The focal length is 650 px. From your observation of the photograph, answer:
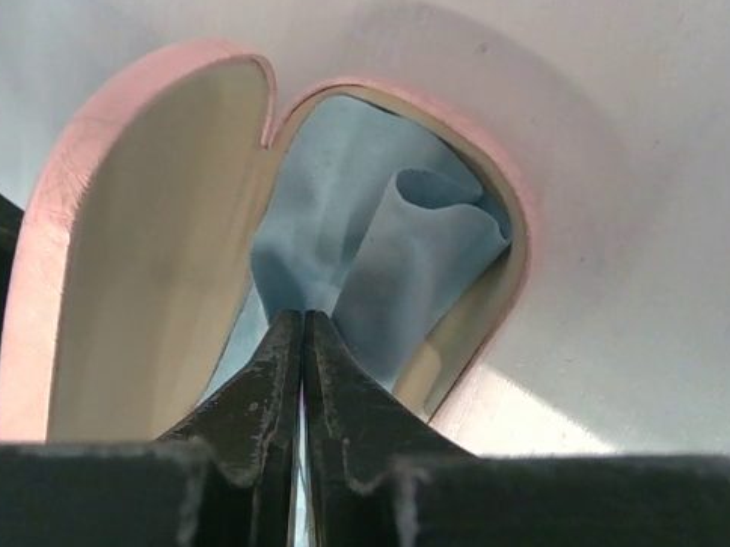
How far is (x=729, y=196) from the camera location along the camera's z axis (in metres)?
0.109

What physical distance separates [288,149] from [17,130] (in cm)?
16.7

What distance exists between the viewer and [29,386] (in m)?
0.103

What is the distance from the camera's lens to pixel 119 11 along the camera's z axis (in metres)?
0.185

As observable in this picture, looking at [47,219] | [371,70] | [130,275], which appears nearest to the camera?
[47,219]

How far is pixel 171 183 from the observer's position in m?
0.110

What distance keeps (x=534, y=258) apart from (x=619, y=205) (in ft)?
0.065

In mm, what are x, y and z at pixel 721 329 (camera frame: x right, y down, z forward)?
(61, 9, 117)

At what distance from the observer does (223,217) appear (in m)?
0.135

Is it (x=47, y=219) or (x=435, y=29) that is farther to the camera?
(x=435, y=29)

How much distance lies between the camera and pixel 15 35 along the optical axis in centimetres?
22.5

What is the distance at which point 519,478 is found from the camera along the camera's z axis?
1.34 inches

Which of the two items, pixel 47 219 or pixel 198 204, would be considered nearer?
pixel 47 219

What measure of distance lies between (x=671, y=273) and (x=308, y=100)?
77 mm

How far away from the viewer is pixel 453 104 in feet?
0.434

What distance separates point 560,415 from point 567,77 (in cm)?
6.9

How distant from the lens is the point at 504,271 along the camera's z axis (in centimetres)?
12.8

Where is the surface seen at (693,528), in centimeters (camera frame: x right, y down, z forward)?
(1.6, 1.2, 3.3)

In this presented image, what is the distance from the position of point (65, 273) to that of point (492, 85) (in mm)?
85

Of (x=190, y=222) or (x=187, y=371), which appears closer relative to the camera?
(x=190, y=222)

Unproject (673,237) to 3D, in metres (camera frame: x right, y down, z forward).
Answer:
(0.053, -0.006, 0.116)

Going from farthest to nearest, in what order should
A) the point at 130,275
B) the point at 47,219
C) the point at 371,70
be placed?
the point at 371,70 > the point at 130,275 > the point at 47,219

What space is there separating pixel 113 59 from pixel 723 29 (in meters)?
0.165
